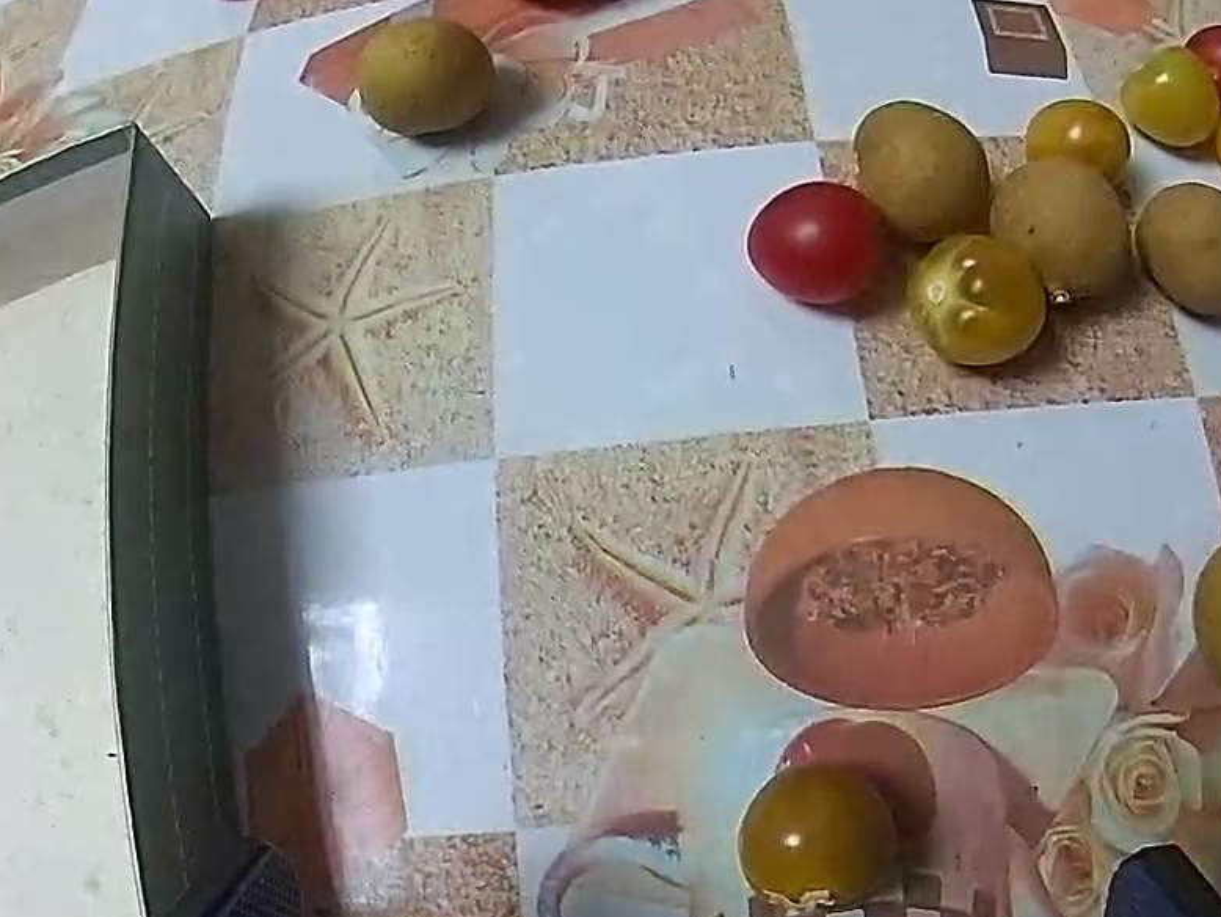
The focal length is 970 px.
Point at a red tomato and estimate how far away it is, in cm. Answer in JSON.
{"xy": [815, 236], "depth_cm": 15.7}
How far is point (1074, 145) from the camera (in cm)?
16.2
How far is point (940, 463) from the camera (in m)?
0.164
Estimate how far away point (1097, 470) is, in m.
0.162
